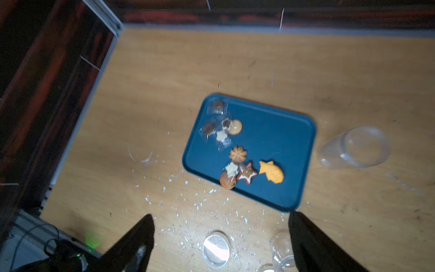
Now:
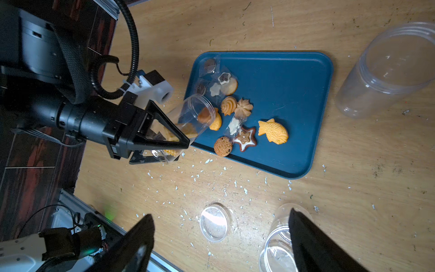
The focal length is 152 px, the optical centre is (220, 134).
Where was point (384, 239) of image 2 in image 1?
hidden
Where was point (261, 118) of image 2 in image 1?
[261, 159]
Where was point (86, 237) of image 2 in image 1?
[67, 270]
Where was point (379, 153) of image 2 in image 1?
[344, 196]
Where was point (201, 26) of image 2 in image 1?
[210, 68]
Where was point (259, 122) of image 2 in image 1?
[261, 163]
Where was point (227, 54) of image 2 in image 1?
[234, 99]
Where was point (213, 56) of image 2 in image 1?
[222, 98]
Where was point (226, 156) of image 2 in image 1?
[231, 189]
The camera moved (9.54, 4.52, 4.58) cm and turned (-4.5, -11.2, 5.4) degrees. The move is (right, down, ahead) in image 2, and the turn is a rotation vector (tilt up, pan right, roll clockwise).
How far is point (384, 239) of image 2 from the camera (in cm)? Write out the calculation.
In image 1: hidden, so can't triangulate
Depth ≈ 21.5 cm
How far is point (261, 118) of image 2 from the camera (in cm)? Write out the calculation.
In image 1: (261, 159)
Lens distortion: small
With the camera's turn undone = (261, 159) rotated by (4.5, 11.2, -5.4) degrees = (296, 143)
Disparity in x = 296 - 261 = 35 px
Pixels from centre = 296 - 220 = 76 px
Depth = (focal length × move right - pixels from centre × move ahead) / disparity = (152 × 9.54 - 76 × 4.58) / 35 = (1450.08 - 348.08) / 35 = 1102 / 35 = 31.5 cm
